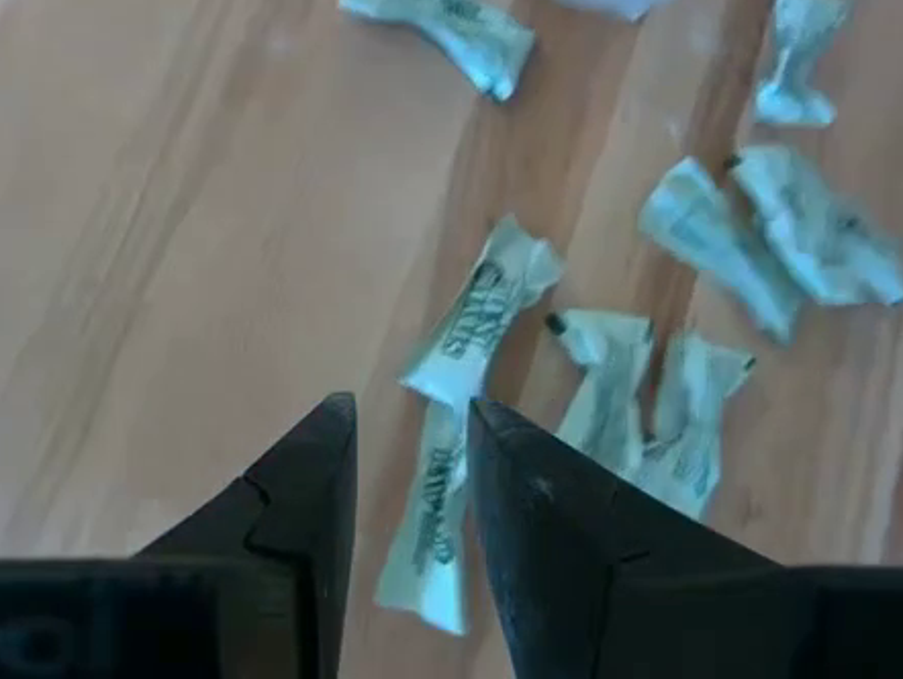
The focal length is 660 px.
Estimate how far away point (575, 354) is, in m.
0.195
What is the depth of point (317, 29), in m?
0.200
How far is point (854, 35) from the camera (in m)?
0.239
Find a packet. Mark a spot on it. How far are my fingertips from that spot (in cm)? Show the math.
Where the fingertips would meet: at (421, 433), depth ≈ 11.0 cm
Packet: at (689, 221), depth ≈ 20.8 cm
Ahead = object depth - fingertip depth = 20.8 - 11.0 = 9.8 cm
Right of the fingertips ≈ 9.4 cm
Down from the fingertips ≈ -4.9 cm
Distance = sqrt(ahead^2 + right^2 + down^2) = sqrt(9.8^2 + 9.4^2 + (-4.9)^2) = 14.4 cm
